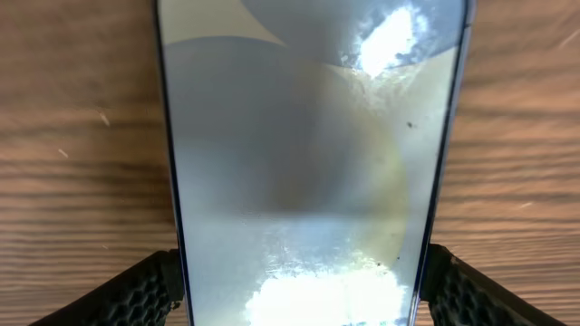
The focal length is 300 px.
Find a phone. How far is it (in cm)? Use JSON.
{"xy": [311, 82], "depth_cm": 6.8}
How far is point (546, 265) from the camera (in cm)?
11.6
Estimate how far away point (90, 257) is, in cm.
11.2
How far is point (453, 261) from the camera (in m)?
0.082
